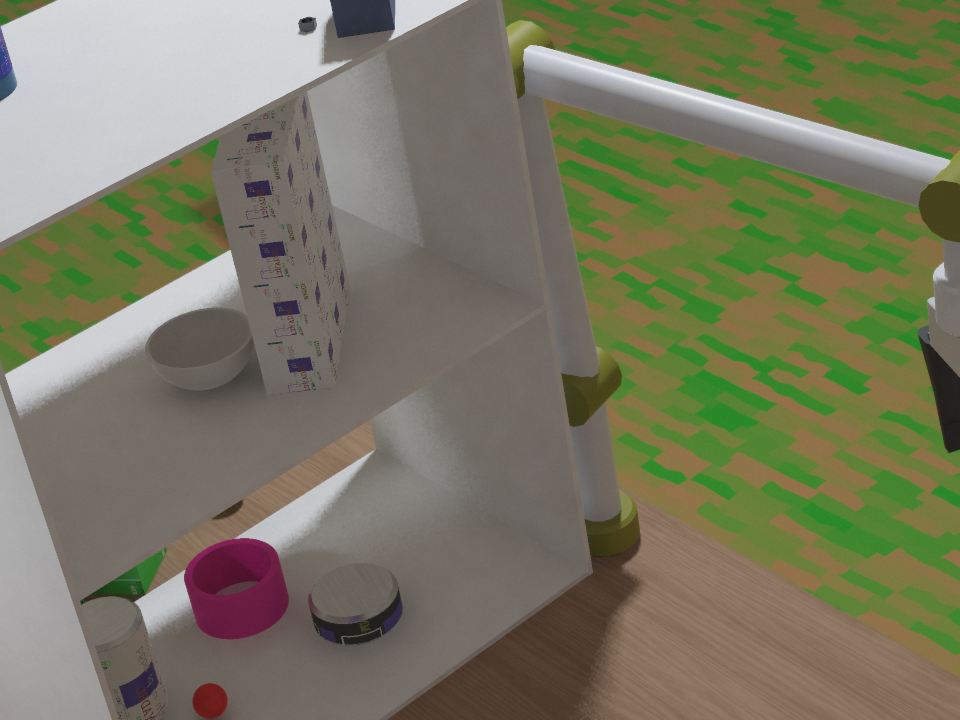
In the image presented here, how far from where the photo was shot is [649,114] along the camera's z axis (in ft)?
5.78

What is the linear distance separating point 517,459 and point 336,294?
0.908 ft

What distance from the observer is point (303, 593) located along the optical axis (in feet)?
6.90

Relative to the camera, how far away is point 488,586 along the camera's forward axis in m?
2.07

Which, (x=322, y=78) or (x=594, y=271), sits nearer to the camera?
(x=322, y=78)

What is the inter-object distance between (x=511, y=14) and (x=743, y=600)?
3293 mm

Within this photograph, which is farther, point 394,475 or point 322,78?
point 394,475

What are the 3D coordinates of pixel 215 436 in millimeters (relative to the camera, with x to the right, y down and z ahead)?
(-218, 63, 1811)

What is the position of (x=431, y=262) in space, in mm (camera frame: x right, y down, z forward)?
(-44, -88, 1989)

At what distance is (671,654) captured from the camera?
1.96 meters

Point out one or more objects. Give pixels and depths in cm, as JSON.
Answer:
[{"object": "bowl", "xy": [201, 348], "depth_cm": 190.9}, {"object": "ball", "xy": [209, 700], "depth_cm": 195.6}]

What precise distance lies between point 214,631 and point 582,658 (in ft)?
1.16

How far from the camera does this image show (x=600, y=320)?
3994mm

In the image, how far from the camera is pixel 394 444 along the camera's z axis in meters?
2.25

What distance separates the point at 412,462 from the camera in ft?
7.33

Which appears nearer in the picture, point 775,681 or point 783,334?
point 775,681

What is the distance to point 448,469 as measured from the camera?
2.18m

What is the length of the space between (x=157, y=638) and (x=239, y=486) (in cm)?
38.9
